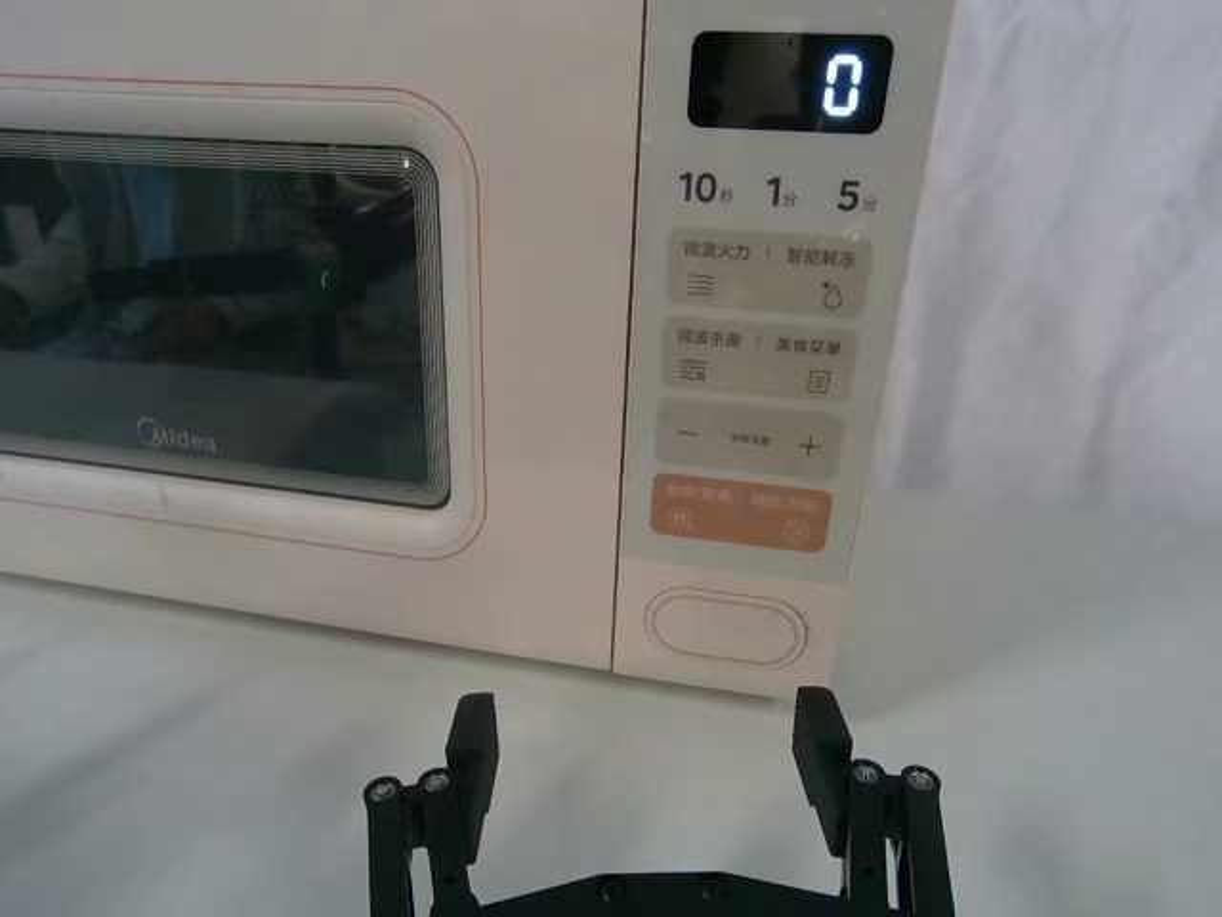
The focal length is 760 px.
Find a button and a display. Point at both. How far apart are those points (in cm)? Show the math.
Button: at (711, 625), depth ≈ 26.8 cm
Display: at (757, 81), depth ≈ 20.1 cm
Difference in the image plane ≈ 16.1 cm
Depth difference = 26.8 − 20.1 = 6.7 cm
Total distance = √(difference in the image plane² + depth difference²) = √(16.1² + 6.7²) = 17.4 cm
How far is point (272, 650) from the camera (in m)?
0.308
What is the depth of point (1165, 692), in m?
0.314
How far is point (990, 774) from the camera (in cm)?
26.8
